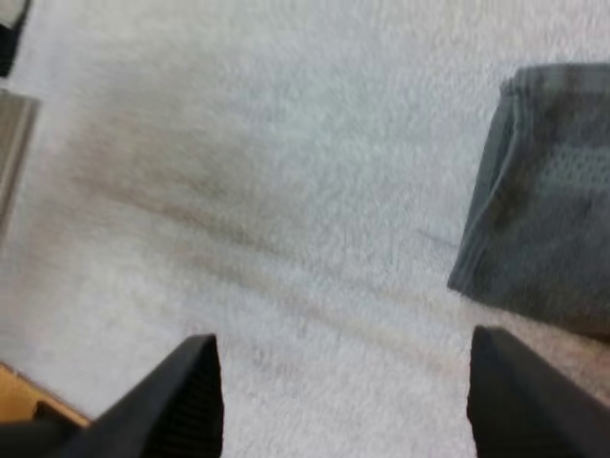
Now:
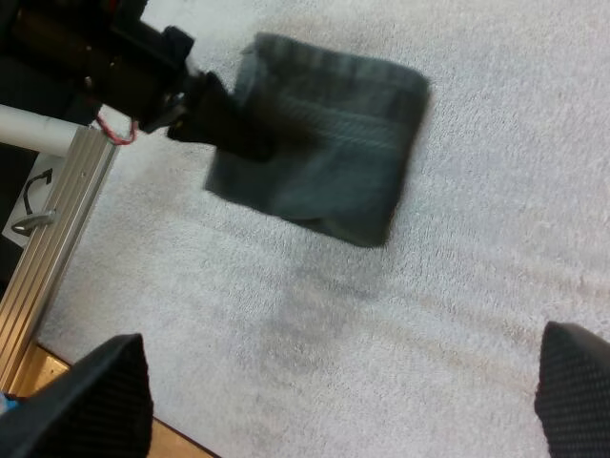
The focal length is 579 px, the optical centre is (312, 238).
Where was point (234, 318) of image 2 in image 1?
[183, 316]
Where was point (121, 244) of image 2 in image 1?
[52, 232]
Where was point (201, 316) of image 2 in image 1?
[148, 315]
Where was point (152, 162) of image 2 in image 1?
[77, 133]
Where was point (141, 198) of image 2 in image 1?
[68, 177]
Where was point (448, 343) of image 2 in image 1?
[428, 345]
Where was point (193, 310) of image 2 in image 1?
[139, 308]
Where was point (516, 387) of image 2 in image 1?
hidden
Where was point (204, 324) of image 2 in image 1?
[152, 325]
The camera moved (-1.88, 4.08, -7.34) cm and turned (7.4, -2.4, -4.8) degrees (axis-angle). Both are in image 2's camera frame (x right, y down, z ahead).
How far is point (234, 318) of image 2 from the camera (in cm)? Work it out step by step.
Same point in image 1: (183, 316)
Lens distortion: small
Without the rotation = (183, 316) rotated by (-7.4, 2.4, 4.8) degrees = (196, 382)
Shift in y = 382 - 318 = 64 px
Pixels from centre = 382 - 238 = 144 px
Depth = (focal length × move down - pixels from centre × move ahead) / shift = (579 × 4.08 - 144 × (-7.34)) / 64 = (2362.32 - (-1056.96)) / 64 = 3419.28 / 64 = 53.4 cm
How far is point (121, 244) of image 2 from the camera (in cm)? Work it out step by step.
Same point in image 1: (52, 232)
Lens distortion: small
Without the rotation = (52, 232) rotated by (-7.4, 2.4, 4.8) degrees = (78, 286)
Shift in x = 78 - 121 = -43 px
Pixels from centre = 78 - 312 = -234 px
Depth = (focal length × move right - pixels from centre × move ahead) / shift = (579 × (-1.88) - (-234) × (-7.34)) / (-43) = (-1088.52 - 1717.56) / (-43) = -2806.08 / (-43) = 65.3 cm
